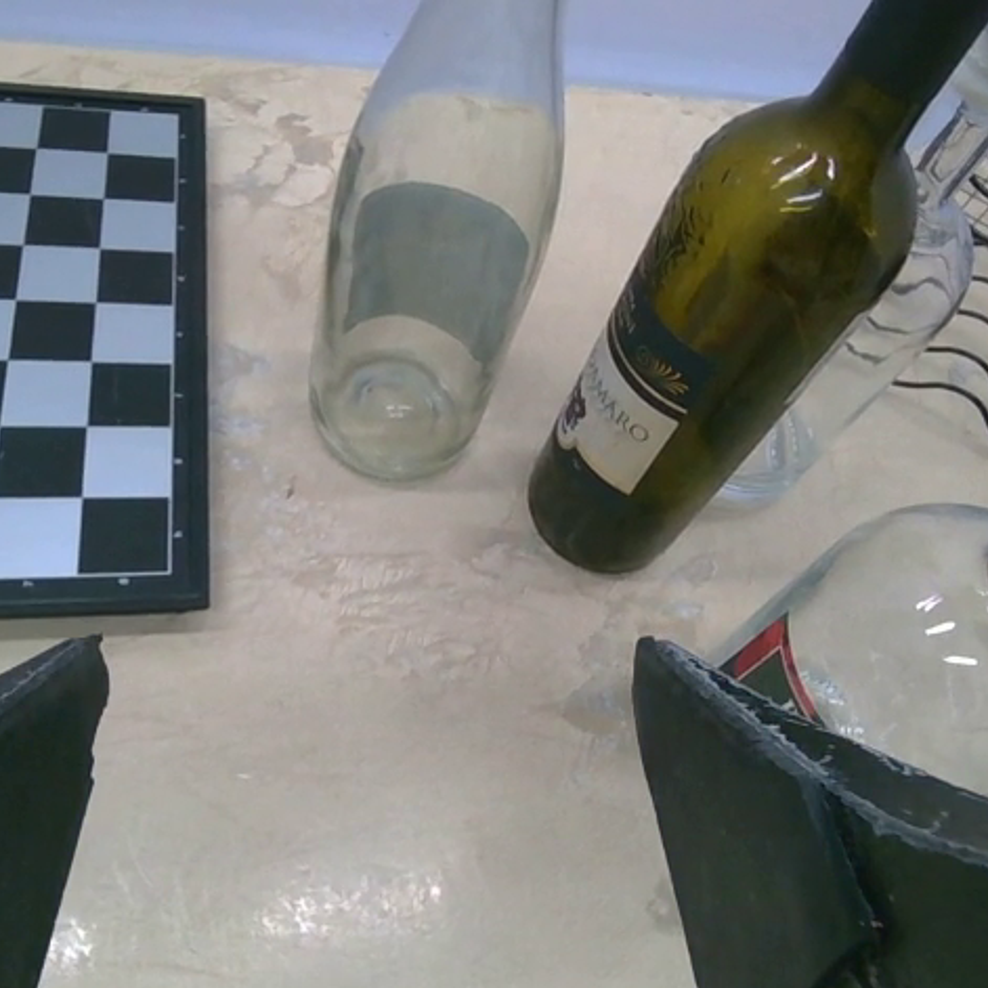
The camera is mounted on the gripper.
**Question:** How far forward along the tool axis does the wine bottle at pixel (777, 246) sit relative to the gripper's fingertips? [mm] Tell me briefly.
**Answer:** Around 153 mm forward.

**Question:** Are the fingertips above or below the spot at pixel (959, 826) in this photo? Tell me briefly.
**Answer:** The fingertips appear above the spot at pixel (959, 826) in the photo.

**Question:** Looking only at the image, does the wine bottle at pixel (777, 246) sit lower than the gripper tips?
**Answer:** No.

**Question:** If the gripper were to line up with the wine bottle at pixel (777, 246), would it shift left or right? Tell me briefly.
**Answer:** I'd say right.

